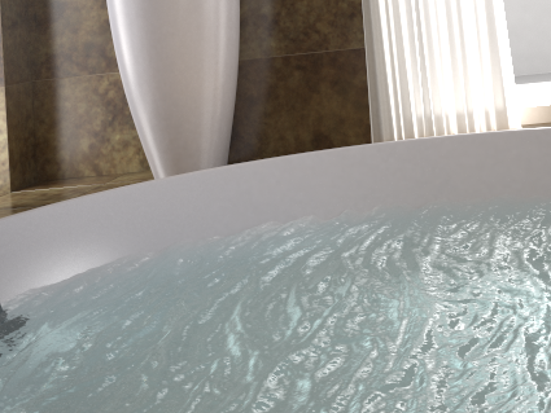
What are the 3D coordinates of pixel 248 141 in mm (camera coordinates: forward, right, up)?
(4157, -100, 222)

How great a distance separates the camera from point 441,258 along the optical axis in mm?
2087

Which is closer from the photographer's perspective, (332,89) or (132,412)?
(132,412)

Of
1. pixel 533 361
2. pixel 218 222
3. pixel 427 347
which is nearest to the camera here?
pixel 533 361

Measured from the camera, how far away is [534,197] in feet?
8.17

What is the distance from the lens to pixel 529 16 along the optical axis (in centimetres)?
631

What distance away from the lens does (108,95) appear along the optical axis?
425 cm

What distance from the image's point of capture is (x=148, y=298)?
2.10 m

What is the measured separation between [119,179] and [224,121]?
47 cm

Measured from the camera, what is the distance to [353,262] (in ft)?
7.03

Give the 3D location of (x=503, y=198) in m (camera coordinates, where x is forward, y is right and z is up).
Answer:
(2.50, 0.49, 0.01)

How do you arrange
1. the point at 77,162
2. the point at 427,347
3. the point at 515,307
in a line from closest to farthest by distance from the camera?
1. the point at 427,347
2. the point at 515,307
3. the point at 77,162

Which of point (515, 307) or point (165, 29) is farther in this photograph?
point (165, 29)

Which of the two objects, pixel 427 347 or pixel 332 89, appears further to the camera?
pixel 332 89

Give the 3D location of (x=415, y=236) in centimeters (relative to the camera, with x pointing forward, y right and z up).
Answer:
(225, 27, -6)

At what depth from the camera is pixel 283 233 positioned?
2444mm

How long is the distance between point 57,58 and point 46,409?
2.82 meters

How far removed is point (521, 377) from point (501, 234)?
2.41 feet

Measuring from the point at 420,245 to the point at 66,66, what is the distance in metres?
2.40

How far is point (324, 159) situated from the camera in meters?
2.64

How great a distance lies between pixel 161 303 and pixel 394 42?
2075mm

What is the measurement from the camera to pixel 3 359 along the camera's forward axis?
6.12ft

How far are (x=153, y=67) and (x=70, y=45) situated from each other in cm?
63
